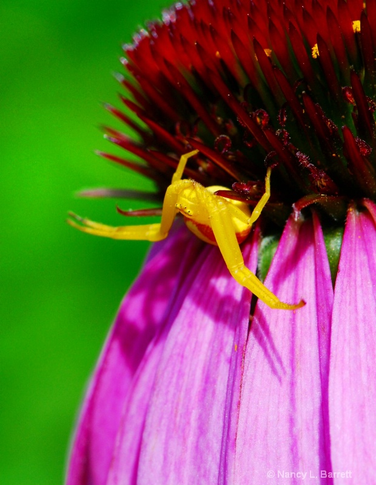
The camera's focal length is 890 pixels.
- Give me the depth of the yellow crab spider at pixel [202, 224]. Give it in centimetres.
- 6.5 centimetres.
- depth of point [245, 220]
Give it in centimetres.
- 6.4 centimetres.
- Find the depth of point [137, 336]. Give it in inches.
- 3.0 inches.
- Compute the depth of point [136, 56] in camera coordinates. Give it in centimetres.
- 7.7 centimetres.
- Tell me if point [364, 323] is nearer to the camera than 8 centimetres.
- Yep.
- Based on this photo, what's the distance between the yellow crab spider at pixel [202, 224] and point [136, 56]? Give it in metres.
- 0.020 metres.
